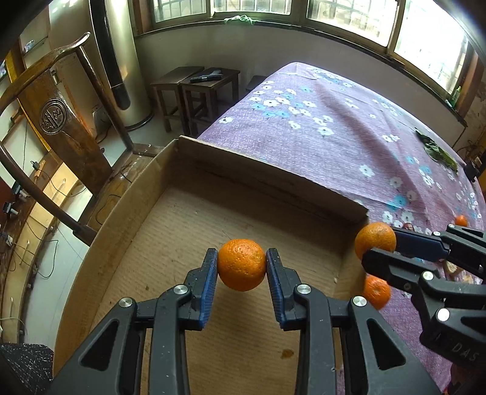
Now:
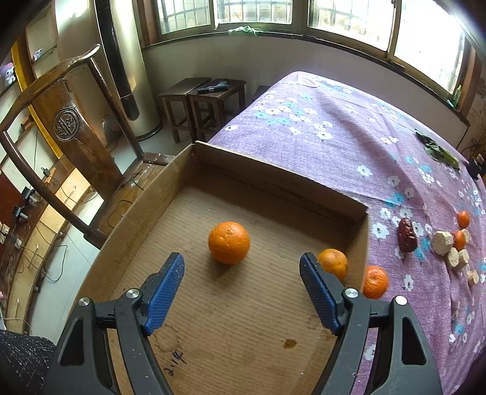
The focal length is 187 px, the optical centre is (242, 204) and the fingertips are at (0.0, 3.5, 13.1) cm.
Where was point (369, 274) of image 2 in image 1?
[373, 284]
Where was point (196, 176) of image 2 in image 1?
[181, 175]
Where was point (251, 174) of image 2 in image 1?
[244, 173]
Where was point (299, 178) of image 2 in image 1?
[299, 179]
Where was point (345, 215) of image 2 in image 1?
[344, 218]
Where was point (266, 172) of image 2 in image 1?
[261, 170]
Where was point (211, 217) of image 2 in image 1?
[198, 221]
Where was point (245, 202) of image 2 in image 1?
[237, 204]
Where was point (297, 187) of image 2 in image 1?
[294, 188]
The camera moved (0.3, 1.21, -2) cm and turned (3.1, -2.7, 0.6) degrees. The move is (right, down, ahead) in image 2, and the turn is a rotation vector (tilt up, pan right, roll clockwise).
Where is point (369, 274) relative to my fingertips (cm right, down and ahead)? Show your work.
In image 1: (373, 284)
Lens distortion: too large to triangulate
Depth ≈ 13.4 cm
Right of the camera ≈ 11.7 cm
Down from the camera ≈ 6.4 cm
From the fingertips = (right, down, depth) − fingertips = (11.7, 6.4, 13.4) − (0.0, 3.5, 13.1) = (11.7, 2.9, 0.3) cm
Would closing now pinch that exact spot? no
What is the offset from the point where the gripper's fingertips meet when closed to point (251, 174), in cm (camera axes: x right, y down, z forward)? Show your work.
In image 1: (244, 173)
Lens distortion: small
With the camera's turn undone = (244, 173) rotated by (-3.1, 2.7, -0.6) degrees = (253, 183)
Shift in y = 183 − 174 = 9 px, too small to triangulate
Depth ≈ 19.5 cm
Right of the camera = (x − centre x) × depth ÷ focal length = (251 − 242) × 19.5 ÷ 187 = 0.9 cm
Down from the camera = (y − centre y) × depth ÷ focal length = (174 − 204) × 19.5 ÷ 187 = -3.1 cm
From the fingertips = (right, down, depth) − fingertips = (0.9, -3.1, 19.5) − (0.0, 3.5, 13.1) = (0.9, -6.6, 6.4) cm
Would closing now pinch that exact spot? no
